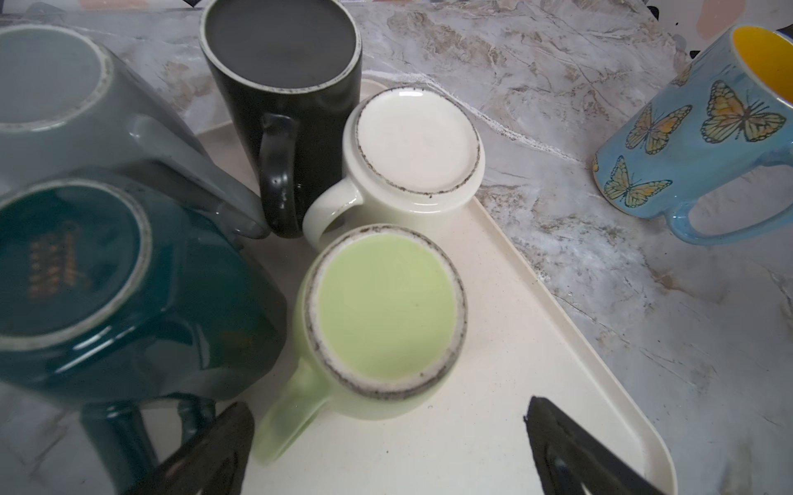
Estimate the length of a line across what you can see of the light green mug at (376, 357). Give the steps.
True size ~ 5.2 cm
Edges: (293, 333), (444, 378)
Size in the image = sqrt((444 - 293)**2 + (378 - 333)**2) = 158 px
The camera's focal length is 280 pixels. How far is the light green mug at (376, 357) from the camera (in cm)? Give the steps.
Distance = focal length * true size / size in the image = 280 * 5.2 / 158 = 9.2 cm
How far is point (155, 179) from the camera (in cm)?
12.5
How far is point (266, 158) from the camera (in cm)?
13.2
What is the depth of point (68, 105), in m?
0.100
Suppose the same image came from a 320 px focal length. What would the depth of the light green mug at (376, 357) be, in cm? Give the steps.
Distance = focal length * true size / size in the image = 320 * 5.2 / 158 = 10.5 cm
